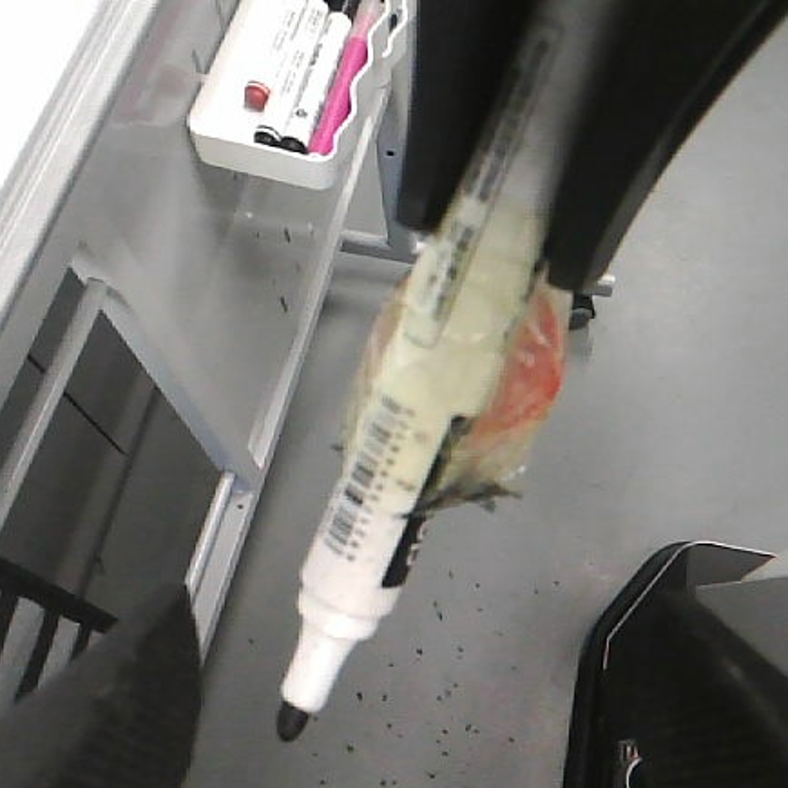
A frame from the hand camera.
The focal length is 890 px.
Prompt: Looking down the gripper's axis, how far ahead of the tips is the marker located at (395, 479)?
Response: 14 millimeters

